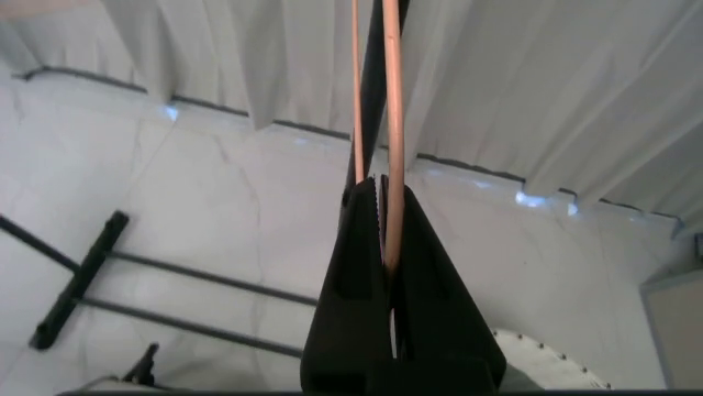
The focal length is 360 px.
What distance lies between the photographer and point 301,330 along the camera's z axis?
995 millimetres

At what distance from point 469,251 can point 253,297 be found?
704 millimetres

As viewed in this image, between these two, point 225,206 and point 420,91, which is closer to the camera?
point 420,91

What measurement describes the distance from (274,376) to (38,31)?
144.7 centimetres

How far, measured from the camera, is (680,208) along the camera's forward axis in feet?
4.074

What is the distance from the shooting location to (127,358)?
36.29 inches

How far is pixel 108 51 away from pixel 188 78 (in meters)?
0.295

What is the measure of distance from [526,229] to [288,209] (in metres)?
0.833

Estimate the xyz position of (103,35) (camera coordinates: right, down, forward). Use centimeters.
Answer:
(-84.8, -56.5, 121.2)

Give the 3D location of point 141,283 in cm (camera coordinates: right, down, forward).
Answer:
(-60.2, 24.6, 102.1)

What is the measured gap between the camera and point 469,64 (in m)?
0.977

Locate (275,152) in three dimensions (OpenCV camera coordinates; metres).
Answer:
(-0.266, -0.169, 1.294)

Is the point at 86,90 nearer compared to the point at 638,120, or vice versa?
the point at 638,120

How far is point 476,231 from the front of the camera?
1211 millimetres

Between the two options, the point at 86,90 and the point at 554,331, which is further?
the point at 86,90

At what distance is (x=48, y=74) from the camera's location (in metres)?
1.373

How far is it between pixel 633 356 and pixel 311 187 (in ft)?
3.717

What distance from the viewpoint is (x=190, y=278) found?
40.93 inches

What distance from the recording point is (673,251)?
1255mm

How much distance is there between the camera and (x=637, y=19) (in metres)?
0.786

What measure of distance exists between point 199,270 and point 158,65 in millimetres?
735
